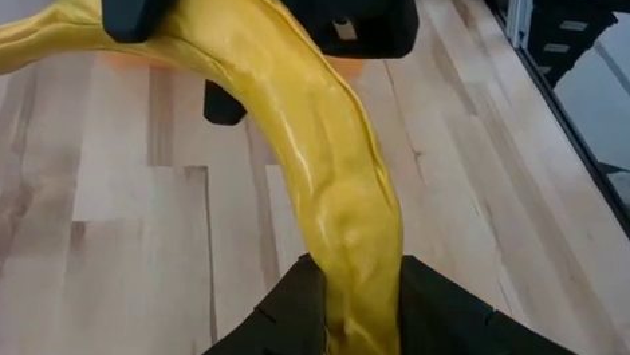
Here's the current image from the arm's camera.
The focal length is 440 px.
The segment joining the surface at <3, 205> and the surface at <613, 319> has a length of 443 millimetres.
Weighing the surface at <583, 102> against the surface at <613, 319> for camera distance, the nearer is the surface at <613, 319>.
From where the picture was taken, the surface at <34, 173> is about 295 millimetres away.
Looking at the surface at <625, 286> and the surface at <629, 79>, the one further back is the surface at <629, 79>.
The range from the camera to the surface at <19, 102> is 326 millimetres.
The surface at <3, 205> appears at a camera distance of 278 millimetres.
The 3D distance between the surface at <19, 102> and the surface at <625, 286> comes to 498 millimetres.
